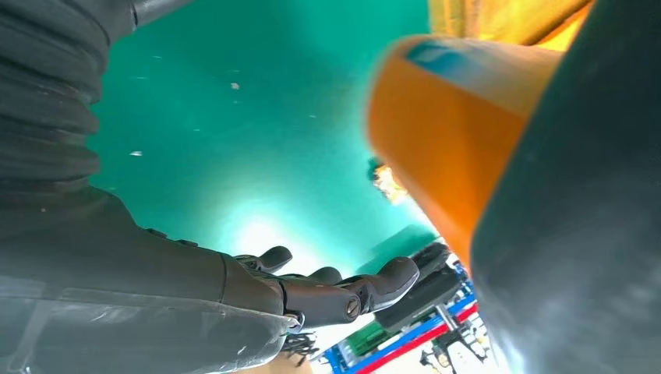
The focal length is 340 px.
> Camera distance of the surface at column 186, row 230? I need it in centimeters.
That's 34 centimeters.
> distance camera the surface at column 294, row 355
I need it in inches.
Close to 35 inches.
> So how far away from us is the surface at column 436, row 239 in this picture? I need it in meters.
About 0.80 meters from the camera.
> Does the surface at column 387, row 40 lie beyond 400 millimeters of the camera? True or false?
false
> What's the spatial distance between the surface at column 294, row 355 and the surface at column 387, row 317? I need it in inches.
Close to 11 inches.
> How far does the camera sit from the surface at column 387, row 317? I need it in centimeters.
Its depth is about 90 centimeters.
